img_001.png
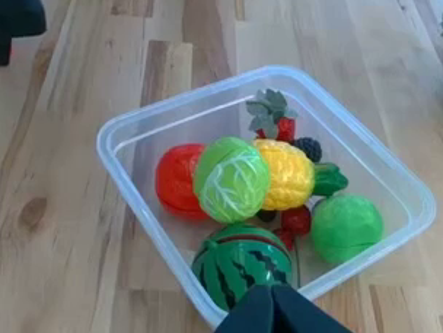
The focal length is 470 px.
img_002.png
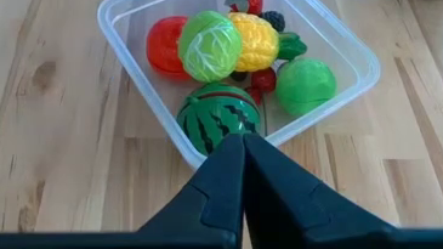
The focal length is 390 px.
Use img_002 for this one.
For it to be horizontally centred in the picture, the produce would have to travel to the left.
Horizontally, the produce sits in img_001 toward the right.
